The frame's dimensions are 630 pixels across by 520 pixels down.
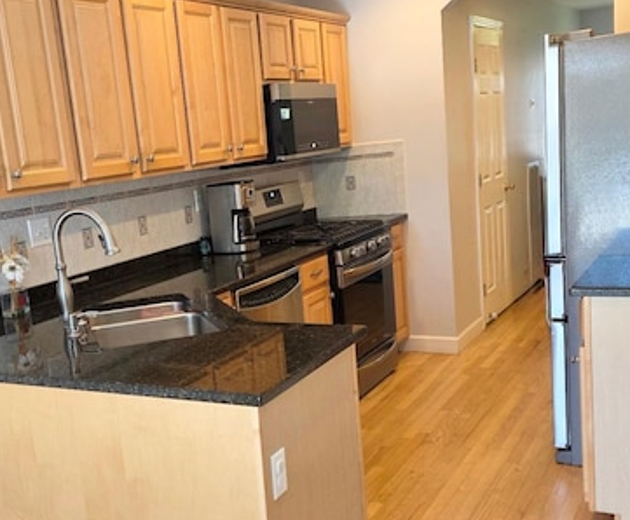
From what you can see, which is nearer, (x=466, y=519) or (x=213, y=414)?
(x=213, y=414)

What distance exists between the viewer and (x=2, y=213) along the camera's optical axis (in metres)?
3.05

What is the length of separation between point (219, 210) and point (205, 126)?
610 millimetres

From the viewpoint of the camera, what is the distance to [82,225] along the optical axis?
136 inches

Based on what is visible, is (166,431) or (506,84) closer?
(166,431)

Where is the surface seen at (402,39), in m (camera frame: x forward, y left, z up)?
(4.97, -0.52, 1.33)

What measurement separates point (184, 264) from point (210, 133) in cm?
69

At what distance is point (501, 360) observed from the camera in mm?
4968

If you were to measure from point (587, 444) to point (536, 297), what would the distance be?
4.09 metres

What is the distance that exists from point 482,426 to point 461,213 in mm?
1779

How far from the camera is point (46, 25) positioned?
283cm

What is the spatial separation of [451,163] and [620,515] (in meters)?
2.76

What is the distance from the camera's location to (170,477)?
201 centimetres

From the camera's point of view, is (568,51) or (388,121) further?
(388,121)

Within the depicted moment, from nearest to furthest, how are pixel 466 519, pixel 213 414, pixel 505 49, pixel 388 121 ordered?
pixel 213 414, pixel 466 519, pixel 388 121, pixel 505 49

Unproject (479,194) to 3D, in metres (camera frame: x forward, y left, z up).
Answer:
(5.65, -1.13, 0.45)

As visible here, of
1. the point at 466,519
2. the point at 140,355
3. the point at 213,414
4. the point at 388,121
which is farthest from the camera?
the point at 388,121

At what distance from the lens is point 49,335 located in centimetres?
266

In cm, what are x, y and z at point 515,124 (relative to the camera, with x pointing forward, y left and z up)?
(661, -161, 108)

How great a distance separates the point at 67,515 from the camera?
220 centimetres

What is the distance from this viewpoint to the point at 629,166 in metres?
3.17

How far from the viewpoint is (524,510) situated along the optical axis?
3048 mm

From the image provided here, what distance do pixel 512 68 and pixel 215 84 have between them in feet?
11.3
